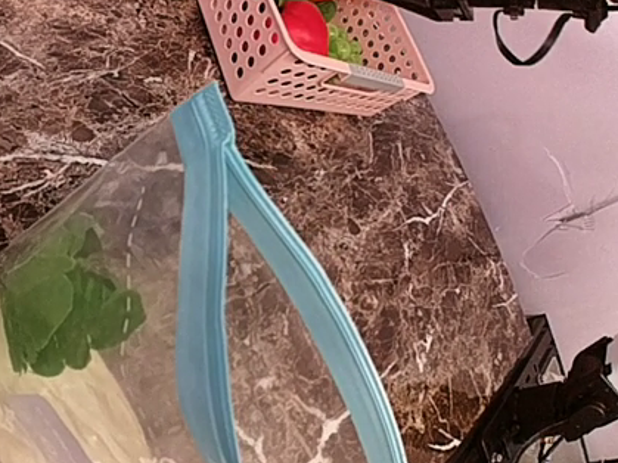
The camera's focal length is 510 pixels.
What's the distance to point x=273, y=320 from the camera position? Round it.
35 cm
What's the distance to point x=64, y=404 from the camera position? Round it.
20 cm
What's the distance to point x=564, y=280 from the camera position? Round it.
69 cm
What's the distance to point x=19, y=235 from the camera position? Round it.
25 cm
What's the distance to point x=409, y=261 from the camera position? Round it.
50 cm
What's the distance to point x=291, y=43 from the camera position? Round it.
34 cm
